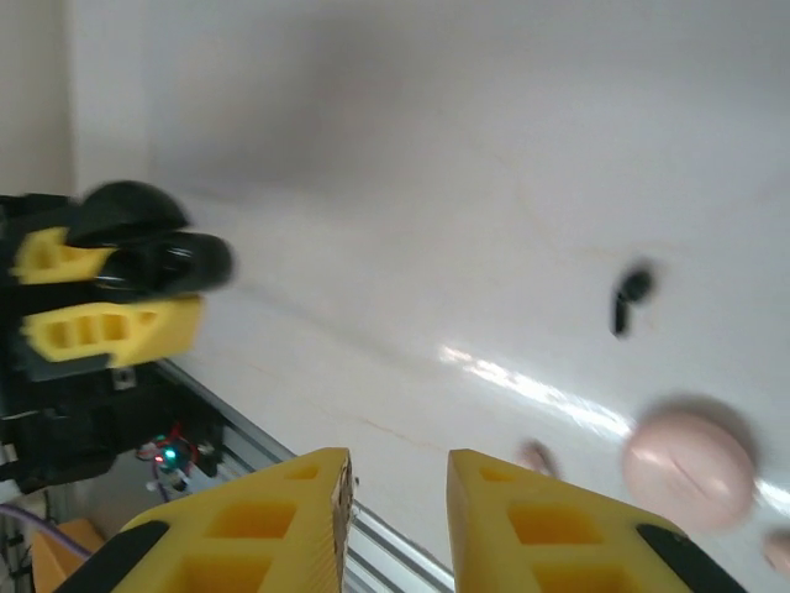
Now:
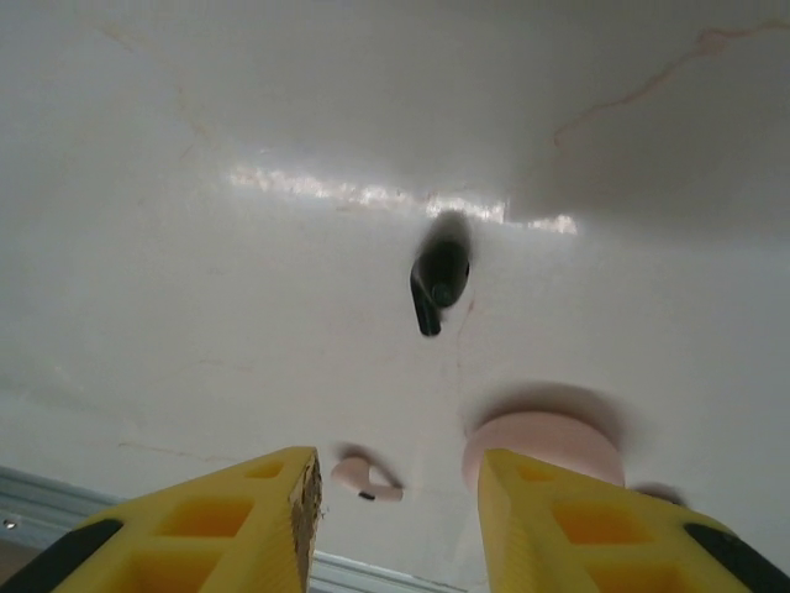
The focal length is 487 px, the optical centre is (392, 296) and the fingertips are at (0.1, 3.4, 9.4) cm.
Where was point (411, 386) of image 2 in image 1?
[598, 384]
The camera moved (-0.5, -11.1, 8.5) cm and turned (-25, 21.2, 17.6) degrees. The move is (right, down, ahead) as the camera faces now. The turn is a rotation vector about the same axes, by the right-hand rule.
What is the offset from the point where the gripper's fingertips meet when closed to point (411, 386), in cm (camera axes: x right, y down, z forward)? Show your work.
Same point in image 1: (598, 384)
Lens distortion: small
Corrected for the turn = (598, 384) rotated by (25, -21.2, -17.6) degrees = (394, 133)
Disparity in y = 133 - 386 = -253 px
Pixels from centre = 133 - 296 = -163 px
Depth = (focal length × move down - pixels from centre × move ahead) / disparity = (487 × (-11.1) - (-163) × 8.5) / (-253) = (-5405.7 - (-1385.5)) / (-253) = -4020.2 / (-253) = 15.9 cm
Right of the camera = (x - centre x) × depth / focal length = (411 - 392) × 15.9 / 487 = 0.6 cm
Down from the camera = (y - centre y) × depth / focal length = (386 - 296) × 15.9 / 487 = 2.9 cm
From the fingertips = (right, down, depth) - fingertips = (0.6, 2.9, 15.9) - (0.1, 3.4, 9.4) = (0.5, -0.5, 6.5) cm
Between the fingers? no
